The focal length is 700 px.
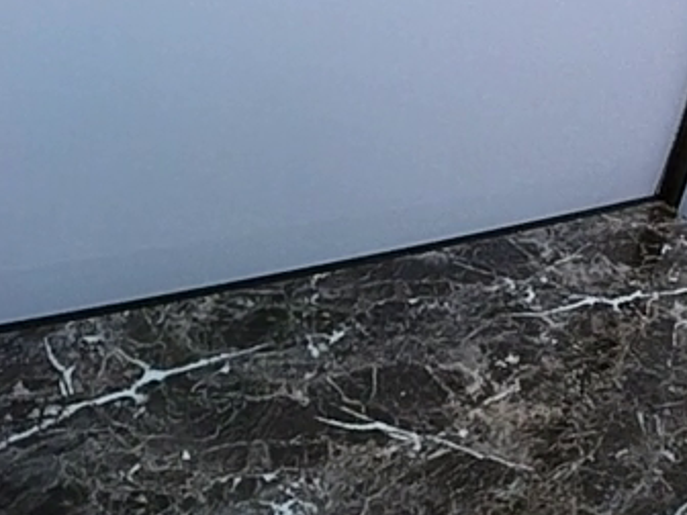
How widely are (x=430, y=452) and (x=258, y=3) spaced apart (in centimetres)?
37.4

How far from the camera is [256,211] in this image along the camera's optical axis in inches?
25.50

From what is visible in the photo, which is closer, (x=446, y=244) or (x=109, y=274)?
(x=109, y=274)

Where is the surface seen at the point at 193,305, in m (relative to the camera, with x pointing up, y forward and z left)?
(-0.043, 0.608, 0.132)

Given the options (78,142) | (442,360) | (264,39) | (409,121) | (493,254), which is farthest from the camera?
(493,254)

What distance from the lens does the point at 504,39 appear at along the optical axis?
0.689 meters

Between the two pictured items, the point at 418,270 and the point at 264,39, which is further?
the point at 418,270

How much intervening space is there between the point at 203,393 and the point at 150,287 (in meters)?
0.154

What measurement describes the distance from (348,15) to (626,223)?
48.1 centimetres

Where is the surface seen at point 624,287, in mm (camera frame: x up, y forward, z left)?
(-33, 734, -311)

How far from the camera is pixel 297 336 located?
1.957 feet

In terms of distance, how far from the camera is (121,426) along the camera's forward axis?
1.574 feet

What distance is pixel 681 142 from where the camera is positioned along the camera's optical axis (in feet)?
3.108

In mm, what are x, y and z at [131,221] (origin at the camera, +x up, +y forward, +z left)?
(31, 588, 183)

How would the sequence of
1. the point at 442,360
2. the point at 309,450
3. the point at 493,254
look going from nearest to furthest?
the point at 309,450, the point at 442,360, the point at 493,254

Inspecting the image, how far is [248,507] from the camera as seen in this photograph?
0.441 metres

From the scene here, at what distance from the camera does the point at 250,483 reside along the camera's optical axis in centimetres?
45.8

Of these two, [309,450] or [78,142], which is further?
[78,142]

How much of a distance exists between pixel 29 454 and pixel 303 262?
0.349 m

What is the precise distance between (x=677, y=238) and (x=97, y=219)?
707 mm

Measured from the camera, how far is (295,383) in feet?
1.793

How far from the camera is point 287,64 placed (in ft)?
1.912

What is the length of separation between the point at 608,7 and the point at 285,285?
1.603 feet
